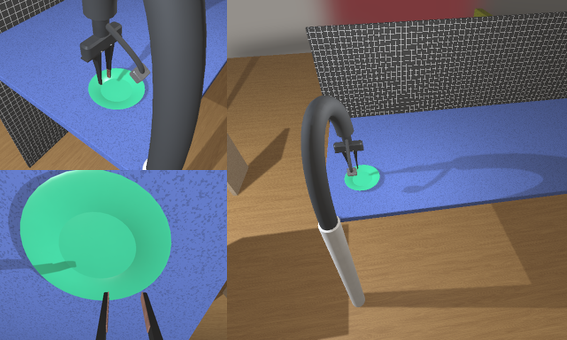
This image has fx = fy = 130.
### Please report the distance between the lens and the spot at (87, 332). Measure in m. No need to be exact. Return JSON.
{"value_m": 0.29}

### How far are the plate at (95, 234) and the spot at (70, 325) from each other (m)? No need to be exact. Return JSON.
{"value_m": 0.23}

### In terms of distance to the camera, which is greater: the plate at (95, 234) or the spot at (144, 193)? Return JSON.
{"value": "plate at (95, 234)"}

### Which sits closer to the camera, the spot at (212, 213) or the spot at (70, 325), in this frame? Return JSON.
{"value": "spot at (212, 213)"}

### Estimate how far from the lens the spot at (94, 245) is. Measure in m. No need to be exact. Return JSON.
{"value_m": 0.16}

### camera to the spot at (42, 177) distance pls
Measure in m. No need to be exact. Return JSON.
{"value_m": 0.12}

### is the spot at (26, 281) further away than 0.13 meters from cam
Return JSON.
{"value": true}

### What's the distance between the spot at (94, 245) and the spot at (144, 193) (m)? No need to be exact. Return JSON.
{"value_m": 0.08}

